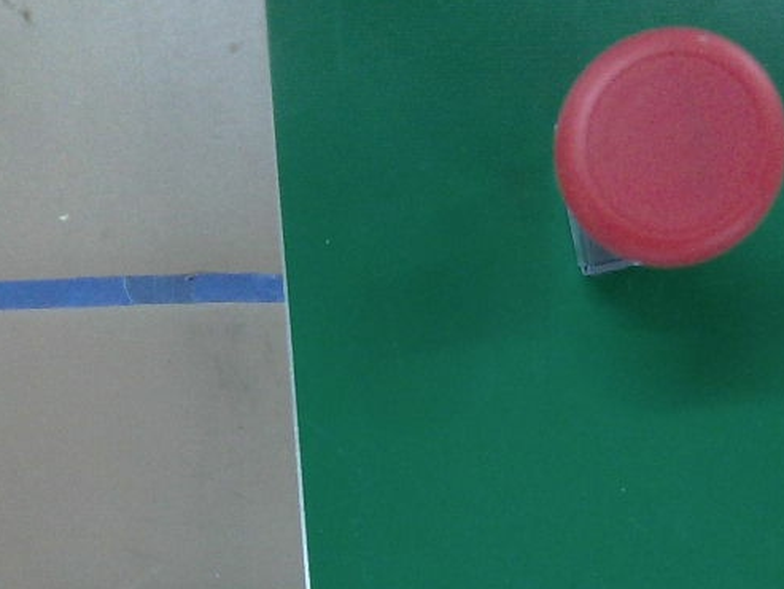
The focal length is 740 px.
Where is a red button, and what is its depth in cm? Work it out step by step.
Pixel: (671, 144)
Opposite edges: (659, 30), (683, 266)
Span in pixels = sqrt((683 - 659)**2 + (266 - 30)**2) = 237 px
Physical span ~ 4.0 cm
Distance = focal length * physical span / span in pixels = 740 * 4.0 / 237 = 12.5 cm
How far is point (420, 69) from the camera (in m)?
0.18
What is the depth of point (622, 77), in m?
0.12
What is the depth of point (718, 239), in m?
0.13
